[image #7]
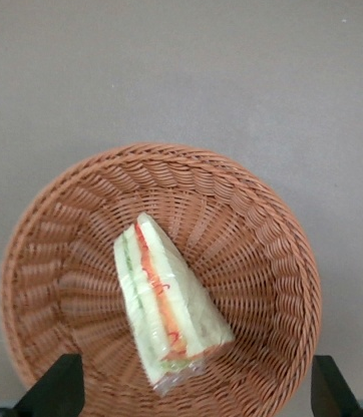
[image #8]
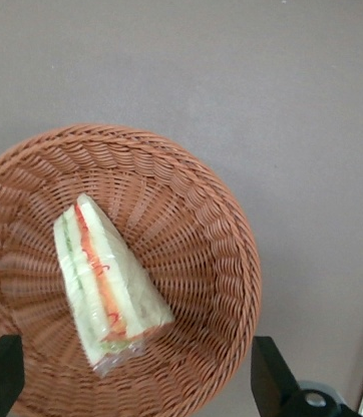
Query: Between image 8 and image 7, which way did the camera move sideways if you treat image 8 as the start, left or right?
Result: Left.
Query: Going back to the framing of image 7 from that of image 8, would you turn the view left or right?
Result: Left.
